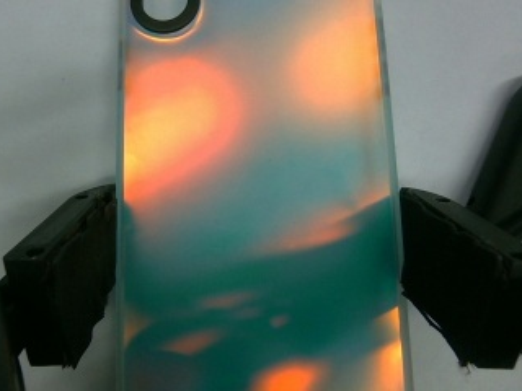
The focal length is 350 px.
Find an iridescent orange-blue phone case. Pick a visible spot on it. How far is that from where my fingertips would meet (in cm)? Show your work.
Where the fingertips would meet: at (255, 215), depth ≈ 11.2 cm
Iridescent orange-blue phone case: at (258, 264), depth ≈ 8.2 cm
Forward = object depth − fingertip depth = 8.2 − 11.2 = -3.0 cm
Right of the fingertips ≈ -0.2 cm
Down from the fingertips ≈ 0.9 cm
Distance = √(forward² + right² + down²) = √((-3.0)² + (-0.2)² + 0.9²) = 3.1 cm
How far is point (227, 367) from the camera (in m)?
0.08
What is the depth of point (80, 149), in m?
0.10
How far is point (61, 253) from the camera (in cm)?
6.3
